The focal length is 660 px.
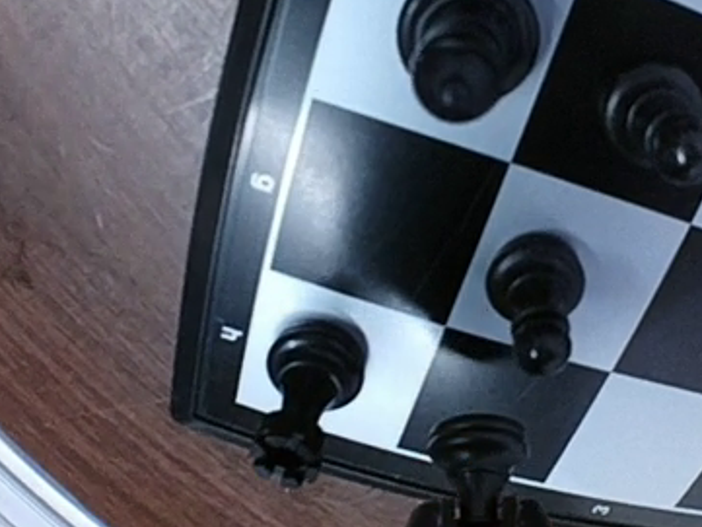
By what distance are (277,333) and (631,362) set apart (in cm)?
6.4

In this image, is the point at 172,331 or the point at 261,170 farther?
the point at 172,331

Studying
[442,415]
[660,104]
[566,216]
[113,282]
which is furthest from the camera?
[113,282]

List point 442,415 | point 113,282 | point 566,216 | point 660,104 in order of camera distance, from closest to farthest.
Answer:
point 660,104 → point 566,216 → point 442,415 → point 113,282

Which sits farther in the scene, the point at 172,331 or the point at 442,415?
the point at 172,331

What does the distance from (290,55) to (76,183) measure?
6.4 cm

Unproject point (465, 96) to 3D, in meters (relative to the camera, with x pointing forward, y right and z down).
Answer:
(0.061, 0.011, -0.016)

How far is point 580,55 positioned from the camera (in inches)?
3.40

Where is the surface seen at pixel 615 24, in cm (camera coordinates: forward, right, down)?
(8.3, 3.7, -3.3)

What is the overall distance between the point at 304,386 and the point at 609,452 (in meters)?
0.062

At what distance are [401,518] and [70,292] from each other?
0.098 metres

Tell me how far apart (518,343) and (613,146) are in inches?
1.29

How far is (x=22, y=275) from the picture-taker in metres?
0.148

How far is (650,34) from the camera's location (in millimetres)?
83

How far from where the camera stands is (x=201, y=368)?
12.8 cm

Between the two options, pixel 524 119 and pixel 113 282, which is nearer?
pixel 524 119

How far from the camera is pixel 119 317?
14.7 centimetres

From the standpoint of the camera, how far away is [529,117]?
0.302ft

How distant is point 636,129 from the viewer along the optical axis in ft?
0.265

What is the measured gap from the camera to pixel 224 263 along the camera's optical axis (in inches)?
4.52

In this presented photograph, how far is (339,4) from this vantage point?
90 millimetres

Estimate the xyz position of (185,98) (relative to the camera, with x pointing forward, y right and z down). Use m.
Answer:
(0.119, -0.031, -0.030)

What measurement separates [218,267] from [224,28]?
0.138ft
